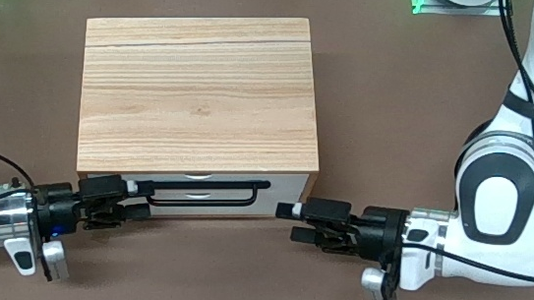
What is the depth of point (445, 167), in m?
1.146
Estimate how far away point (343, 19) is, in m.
1.253
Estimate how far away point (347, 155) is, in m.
1.156
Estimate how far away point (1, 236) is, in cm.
87.9
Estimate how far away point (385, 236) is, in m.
0.833
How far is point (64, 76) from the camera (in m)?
1.216
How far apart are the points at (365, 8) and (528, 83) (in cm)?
53.6
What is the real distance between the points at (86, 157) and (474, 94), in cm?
74.3
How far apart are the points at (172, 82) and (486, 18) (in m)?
0.685
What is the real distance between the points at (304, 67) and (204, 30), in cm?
16.5
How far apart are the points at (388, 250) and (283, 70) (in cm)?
32.0
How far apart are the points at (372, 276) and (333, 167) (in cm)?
39.1
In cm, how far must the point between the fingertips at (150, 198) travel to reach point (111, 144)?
9.8
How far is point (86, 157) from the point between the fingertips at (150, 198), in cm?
11.1
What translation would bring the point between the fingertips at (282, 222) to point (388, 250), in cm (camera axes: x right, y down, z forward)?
12.6, 3.6, -9.1
